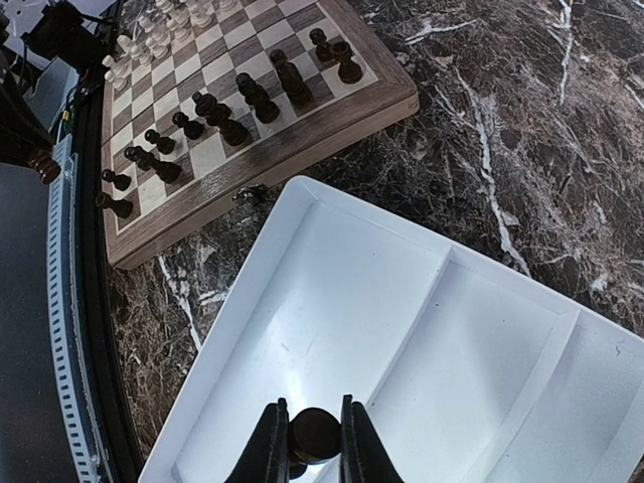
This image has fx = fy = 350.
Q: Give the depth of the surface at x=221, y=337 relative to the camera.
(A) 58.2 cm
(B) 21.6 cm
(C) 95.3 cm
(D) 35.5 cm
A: (B)
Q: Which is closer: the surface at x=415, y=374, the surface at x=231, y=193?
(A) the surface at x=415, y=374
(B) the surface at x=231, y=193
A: (A)
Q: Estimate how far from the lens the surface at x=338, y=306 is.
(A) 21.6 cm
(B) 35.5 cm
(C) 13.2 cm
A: (A)
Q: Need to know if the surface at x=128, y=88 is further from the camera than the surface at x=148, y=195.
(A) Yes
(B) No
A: (A)
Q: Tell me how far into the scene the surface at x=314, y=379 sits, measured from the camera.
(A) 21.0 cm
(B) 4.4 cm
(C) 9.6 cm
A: (A)
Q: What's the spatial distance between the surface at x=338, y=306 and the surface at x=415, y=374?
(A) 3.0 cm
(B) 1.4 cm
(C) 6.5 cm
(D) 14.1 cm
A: (C)
